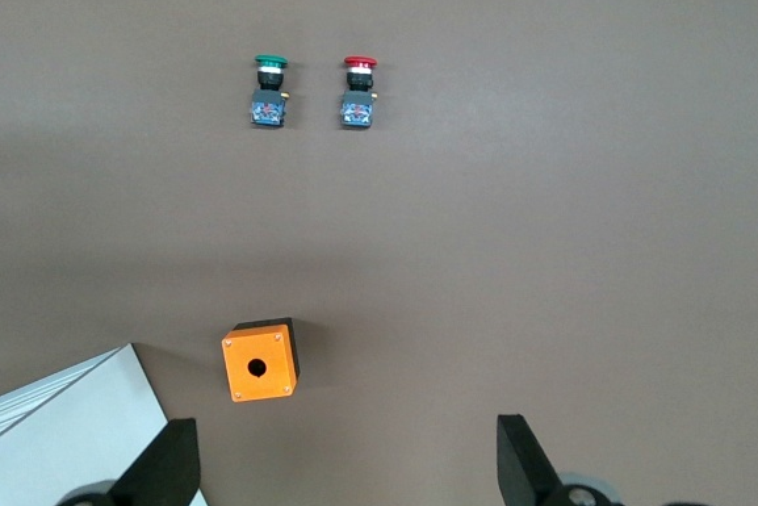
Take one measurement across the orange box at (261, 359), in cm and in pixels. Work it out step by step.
Physical size ≈ 8.2 cm
Edge pixels: (226, 365), (296, 355)
Size in the image = √((296 - 226)² + (365 - 355)²) = 71 px
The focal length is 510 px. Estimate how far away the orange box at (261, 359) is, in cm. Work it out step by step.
Depth = focal length · physical size / size in the image = 510 · 8.2 / 71 = 58.9 cm
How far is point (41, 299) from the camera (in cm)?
64.7
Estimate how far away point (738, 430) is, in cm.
66.8
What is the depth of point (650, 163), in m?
0.62
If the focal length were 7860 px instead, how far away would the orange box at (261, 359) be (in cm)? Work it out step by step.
Depth = focal length · physical size / size in the image = 7860 · 8.2 / 71 = 907.8 cm
